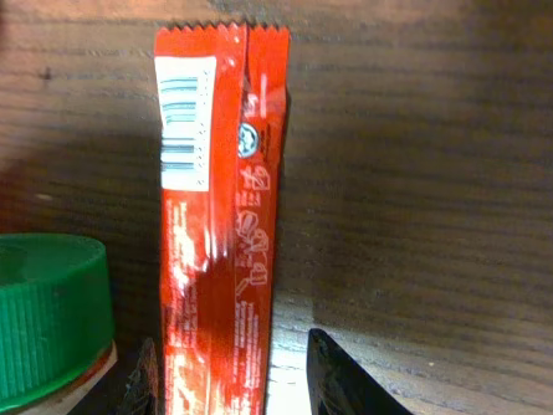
The long red packet near [219, 62] is located 7.4 cm from the end effector's fingertips.
The hand-frame displacement from the fingertips to the barcode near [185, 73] is 0.9 cm left, 6.3 cm up and 3.3 cm forward.
